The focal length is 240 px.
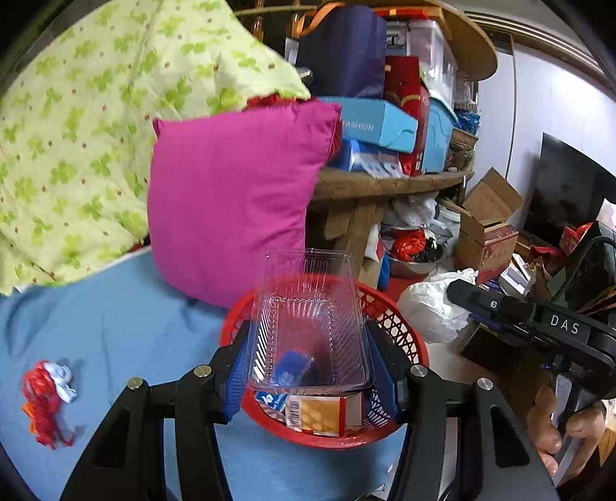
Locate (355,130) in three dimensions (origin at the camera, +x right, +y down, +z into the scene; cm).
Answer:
(11.6, -32.6, 50.2)

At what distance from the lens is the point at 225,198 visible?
0.31 meters

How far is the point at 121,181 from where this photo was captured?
658 millimetres

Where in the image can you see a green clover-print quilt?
(77, 116)

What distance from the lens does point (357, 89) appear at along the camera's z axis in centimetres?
51.7

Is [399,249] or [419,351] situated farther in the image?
[399,249]

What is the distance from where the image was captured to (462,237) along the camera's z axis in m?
1.39

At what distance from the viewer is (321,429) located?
0.22 m

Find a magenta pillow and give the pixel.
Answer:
(231,200)

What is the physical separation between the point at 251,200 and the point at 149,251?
0.56 meters

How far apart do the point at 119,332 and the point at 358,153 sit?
67.0 cm

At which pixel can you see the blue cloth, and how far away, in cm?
(116, 332), 35.5 cm

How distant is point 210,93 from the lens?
46.6cm

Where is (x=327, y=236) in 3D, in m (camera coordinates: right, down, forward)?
(0.047, -0.066, 0.544)

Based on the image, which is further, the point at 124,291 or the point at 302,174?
the point at 124,291

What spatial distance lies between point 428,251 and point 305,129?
123.7 centimetres

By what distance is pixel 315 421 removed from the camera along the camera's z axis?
230 millimetres

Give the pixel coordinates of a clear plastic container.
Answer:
(308, 320)

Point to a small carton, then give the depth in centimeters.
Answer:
(323, 414), 23.5 centimeters

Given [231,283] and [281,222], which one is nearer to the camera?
[281,222]

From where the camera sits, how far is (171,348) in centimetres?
35.1

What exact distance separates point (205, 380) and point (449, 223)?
1.71 metres

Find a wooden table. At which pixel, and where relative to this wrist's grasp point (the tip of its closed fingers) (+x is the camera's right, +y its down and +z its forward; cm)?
(385, 185), offset (19.5, -23.2, 41.3)
